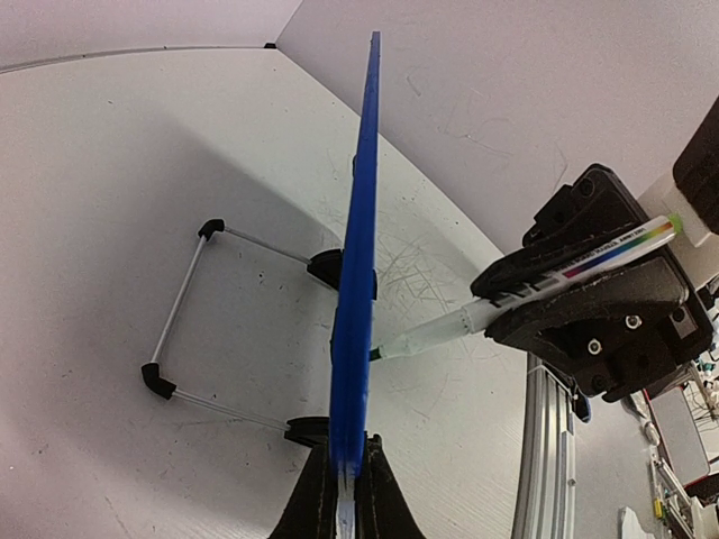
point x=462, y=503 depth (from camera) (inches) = 11.4
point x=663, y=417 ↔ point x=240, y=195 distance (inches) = 68.5
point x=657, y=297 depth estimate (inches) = 4.2
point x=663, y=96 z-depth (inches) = 19.5
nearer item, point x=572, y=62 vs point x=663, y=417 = point x=572, y=62
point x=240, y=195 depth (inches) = 14.6
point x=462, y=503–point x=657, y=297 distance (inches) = 10.8
